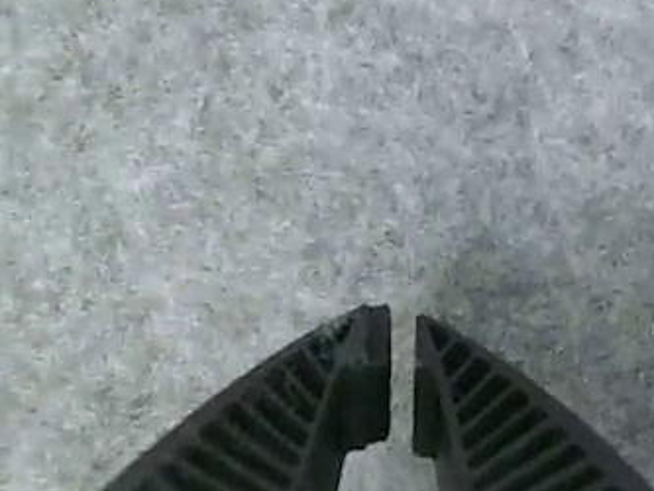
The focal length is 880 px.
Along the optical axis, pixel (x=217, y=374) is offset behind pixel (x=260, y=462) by 5 centimeters.
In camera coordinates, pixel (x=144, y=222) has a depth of 16 centimeters.
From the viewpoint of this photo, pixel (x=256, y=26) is 16 centimeters away.
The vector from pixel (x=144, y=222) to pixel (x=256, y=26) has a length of 4 centimeters.
